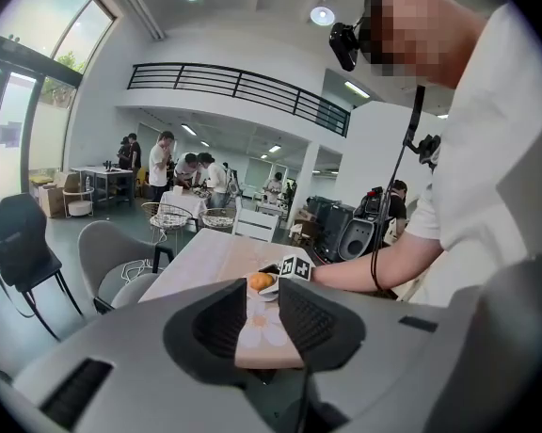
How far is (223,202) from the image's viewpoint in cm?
210.3

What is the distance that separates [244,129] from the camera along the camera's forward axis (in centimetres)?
385.3

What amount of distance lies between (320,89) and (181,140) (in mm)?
5952

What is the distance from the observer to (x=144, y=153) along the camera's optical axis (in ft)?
12.182

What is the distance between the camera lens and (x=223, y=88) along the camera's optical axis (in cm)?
249.4

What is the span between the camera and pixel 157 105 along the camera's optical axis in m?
2.195

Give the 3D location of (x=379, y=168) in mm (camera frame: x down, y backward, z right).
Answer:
(-943, -2377, 2187)

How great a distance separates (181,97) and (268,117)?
7.037ft

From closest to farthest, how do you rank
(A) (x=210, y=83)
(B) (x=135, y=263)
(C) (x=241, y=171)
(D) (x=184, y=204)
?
(B) (x=135, y=263) → (D) (x=184, y=204) → (A) (x=210, y=83) → (C) (x=241, y=171)

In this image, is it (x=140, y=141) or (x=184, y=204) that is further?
(x=140, y=141)

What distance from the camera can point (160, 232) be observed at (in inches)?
75.30

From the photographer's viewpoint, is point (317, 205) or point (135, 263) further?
point (317, 205)

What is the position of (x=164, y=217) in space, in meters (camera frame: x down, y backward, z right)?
(0.028, -1.390, -1.226)

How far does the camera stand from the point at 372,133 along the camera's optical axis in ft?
8.298

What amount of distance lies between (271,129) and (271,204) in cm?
189.8

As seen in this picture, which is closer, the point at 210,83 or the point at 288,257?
the point at 288,257

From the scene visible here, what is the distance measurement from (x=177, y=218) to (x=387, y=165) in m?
3.549

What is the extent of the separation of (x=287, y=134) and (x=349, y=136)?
173.7cm

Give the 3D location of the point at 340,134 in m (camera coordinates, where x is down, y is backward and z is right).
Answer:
(-2.290, -3.428, 1.970)

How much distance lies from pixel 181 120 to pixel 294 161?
4.388 meters

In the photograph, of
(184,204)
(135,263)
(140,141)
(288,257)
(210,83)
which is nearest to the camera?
(288,257)

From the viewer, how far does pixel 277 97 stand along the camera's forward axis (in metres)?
2.826

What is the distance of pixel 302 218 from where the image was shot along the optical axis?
3078mm
